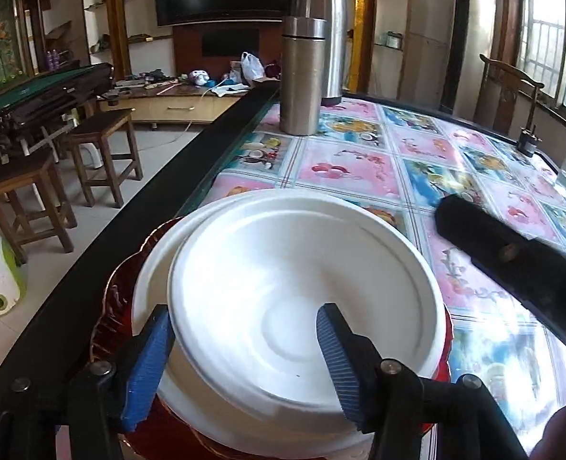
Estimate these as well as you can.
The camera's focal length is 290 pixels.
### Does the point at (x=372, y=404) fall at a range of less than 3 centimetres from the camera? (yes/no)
no

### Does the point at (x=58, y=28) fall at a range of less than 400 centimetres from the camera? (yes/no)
yes

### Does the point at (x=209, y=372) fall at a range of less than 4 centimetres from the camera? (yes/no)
no

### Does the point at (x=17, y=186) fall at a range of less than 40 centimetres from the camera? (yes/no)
no

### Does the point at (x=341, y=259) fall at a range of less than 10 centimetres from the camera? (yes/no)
no

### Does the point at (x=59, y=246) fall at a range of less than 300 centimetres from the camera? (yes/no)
yes

